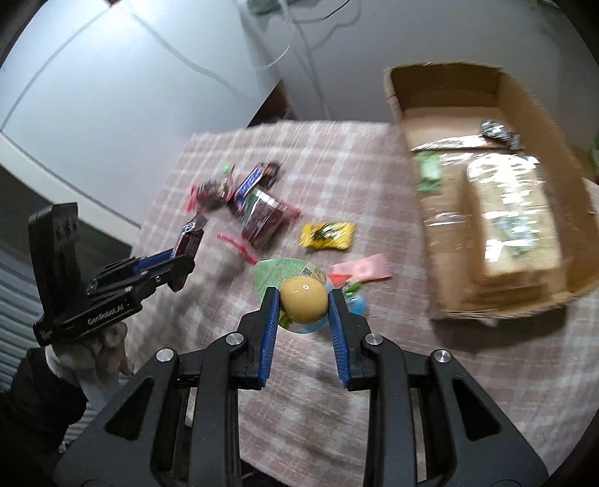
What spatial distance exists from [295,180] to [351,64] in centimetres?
51.5

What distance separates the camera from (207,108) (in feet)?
1.516

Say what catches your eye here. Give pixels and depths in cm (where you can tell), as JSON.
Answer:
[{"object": "small round yellow snack", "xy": [303, 298], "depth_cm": 11.1}, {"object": "open cardboard box", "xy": [524, 112]}, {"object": "yellow packet", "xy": [328, 235], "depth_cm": 21.0}]

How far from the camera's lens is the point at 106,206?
313mm

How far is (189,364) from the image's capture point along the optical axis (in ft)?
0.217

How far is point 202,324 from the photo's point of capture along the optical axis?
0.764 feet

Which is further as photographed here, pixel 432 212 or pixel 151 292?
pixel 432 212

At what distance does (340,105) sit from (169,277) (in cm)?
73.8

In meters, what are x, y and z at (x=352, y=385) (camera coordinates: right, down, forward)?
(0.017, 0.049, 0.063)

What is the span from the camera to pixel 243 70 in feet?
1.673

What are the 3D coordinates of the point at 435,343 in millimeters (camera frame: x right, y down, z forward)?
(106, 85, 145)

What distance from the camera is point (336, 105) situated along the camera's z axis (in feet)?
2.258

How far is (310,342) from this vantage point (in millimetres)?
184

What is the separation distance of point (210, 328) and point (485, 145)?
0.365m

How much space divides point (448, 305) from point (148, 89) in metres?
0.573

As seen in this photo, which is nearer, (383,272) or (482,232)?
(482,232)

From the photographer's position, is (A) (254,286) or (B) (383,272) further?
(A) (254,286)

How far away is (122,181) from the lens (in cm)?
33.4
